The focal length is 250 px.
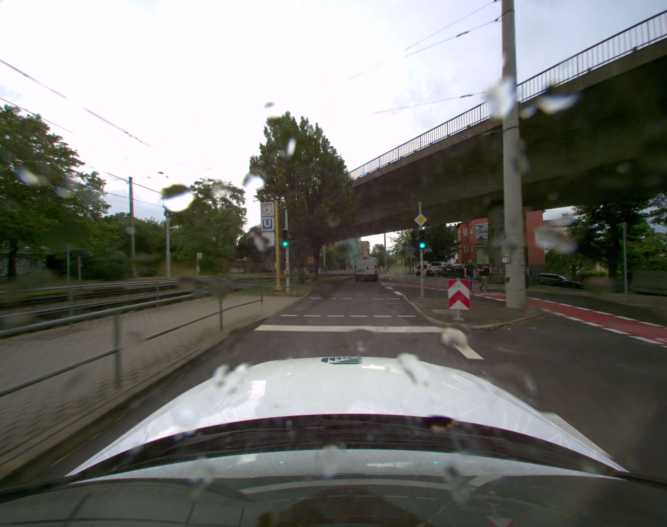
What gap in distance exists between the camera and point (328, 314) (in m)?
7.80

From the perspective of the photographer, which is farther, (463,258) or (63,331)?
(463,258)

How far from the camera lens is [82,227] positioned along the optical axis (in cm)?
2357

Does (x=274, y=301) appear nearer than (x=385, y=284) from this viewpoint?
Yes

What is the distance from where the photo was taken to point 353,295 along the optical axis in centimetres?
1216

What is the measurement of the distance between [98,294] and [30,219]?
42.2 feet

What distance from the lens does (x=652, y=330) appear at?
6.12 meters

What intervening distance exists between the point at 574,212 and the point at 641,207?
4547 millimetres

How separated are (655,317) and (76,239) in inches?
1484

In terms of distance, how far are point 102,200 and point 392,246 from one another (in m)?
42.4

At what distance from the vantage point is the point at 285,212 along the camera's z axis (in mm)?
13996

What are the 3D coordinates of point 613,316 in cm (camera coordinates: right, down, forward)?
(869, 169, 789)

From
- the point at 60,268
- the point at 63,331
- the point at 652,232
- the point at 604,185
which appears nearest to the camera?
the point at 63,331

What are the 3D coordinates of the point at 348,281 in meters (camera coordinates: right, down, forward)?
(0.88, 1.72, 22.17)

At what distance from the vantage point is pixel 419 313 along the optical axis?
739 cm

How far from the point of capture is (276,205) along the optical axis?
13.3 metres

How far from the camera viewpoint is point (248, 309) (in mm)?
8372

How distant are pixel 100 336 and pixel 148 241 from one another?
42695 mm

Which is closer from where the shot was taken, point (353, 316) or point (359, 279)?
point (353, 316)

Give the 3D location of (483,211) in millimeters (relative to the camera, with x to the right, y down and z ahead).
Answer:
(13705, -4735, 23586)

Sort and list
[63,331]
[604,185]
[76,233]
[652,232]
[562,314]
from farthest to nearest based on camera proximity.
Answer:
[652,232]
[76,233]
[604,185]
[562,314]
[63,331]

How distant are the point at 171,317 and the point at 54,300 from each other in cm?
1039

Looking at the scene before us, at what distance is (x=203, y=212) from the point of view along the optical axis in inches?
1707
